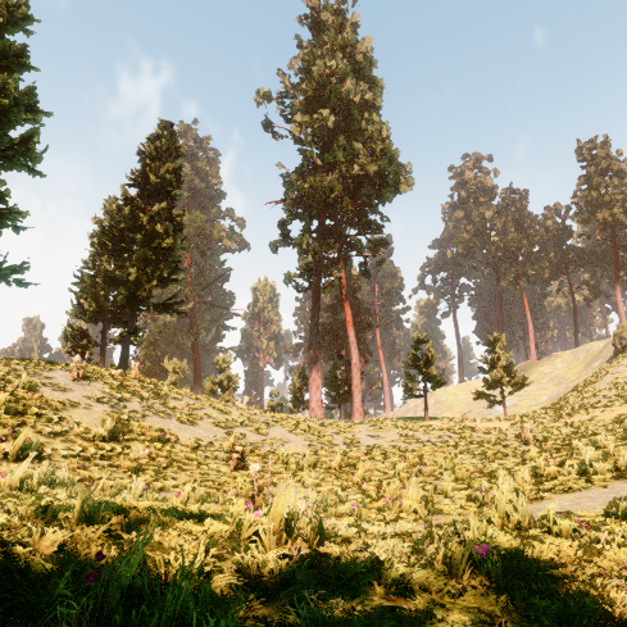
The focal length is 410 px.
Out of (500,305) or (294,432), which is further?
(500,305)

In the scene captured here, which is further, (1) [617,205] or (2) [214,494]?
(1) [617,205]

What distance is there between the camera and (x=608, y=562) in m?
3.17

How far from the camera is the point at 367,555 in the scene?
300cm

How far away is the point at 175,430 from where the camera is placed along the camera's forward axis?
44.1ft

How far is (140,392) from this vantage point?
1489cm

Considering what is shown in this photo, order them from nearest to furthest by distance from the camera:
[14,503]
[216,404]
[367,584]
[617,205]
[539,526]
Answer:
1. [367,584]
2. [14,503]
3. [539,526]
4. [216,404]
5. [617,205]

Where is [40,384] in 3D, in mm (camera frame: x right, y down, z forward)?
(-7872, 2103, 12354)

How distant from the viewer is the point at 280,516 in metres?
3.11

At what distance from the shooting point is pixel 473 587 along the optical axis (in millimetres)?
2522

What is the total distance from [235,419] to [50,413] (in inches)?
260

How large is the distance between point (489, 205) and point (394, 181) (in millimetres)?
39736

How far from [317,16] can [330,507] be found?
4914 cm

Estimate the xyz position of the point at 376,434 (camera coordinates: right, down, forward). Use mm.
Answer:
(2882, 5524, 18107)

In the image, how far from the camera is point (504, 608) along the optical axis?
2.45m

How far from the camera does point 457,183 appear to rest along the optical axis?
75794mm

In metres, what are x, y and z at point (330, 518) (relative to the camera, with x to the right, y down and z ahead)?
(0.19, 2.32, 4.44)

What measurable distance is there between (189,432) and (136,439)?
2102mm

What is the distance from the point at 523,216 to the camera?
67.3m

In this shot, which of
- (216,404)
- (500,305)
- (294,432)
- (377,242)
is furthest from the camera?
(500,305)

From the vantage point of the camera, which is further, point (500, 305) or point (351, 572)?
point (500, 305)

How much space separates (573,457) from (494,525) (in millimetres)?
7547

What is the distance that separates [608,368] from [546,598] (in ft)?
108
